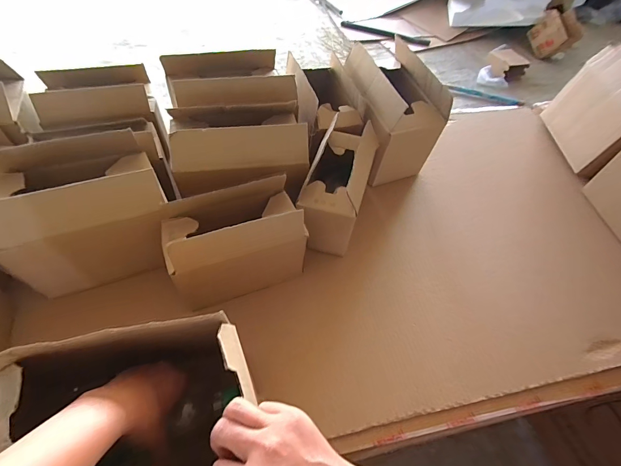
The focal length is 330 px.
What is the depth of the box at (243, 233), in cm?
51.8
